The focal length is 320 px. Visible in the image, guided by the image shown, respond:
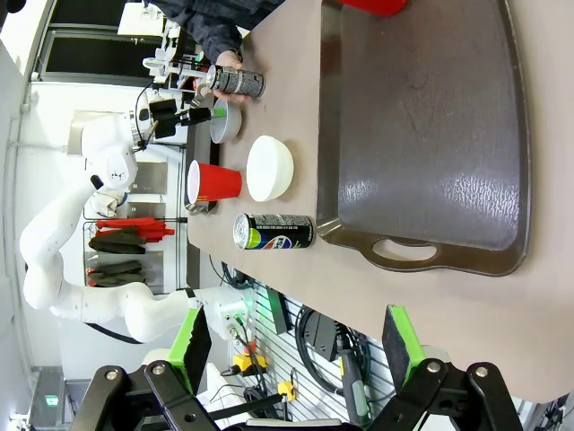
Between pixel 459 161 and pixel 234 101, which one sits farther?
pixel 234 101

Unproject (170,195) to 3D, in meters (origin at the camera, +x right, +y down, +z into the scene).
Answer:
(-1.470, -0.344, 3.901)

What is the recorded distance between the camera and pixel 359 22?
1.289ft

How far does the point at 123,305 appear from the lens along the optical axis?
0.906 m

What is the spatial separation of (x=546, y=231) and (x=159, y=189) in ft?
13.306

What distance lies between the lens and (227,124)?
2.339 feet

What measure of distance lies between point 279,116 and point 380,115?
0.260 metres

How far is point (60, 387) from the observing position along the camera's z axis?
125.22 inches

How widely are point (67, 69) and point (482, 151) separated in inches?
169.98

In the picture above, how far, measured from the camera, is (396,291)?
36.4 cm

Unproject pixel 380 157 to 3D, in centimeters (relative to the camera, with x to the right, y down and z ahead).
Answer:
(11.3, -7.9, 37.9)

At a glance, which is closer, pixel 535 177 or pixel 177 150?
pixel 535 177

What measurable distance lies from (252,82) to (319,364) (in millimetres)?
652

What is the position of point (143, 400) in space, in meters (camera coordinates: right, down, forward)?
(-0.046, 0.057, 0.087)

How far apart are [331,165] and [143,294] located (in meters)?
0.780

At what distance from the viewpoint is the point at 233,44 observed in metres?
0.702

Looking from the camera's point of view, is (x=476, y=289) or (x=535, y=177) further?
(x=476, y=289)

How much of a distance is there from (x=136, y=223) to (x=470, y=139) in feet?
12.817

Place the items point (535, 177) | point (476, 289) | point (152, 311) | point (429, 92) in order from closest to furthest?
1. point (535, 177)
2. point (476, 289)
3. point (429, 92)
4. point (152, 311)

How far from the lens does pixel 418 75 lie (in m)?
0.321

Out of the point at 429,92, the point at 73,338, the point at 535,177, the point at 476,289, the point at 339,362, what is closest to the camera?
the point at 535,177

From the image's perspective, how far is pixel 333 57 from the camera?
0.434m

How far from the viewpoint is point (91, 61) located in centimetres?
310.3
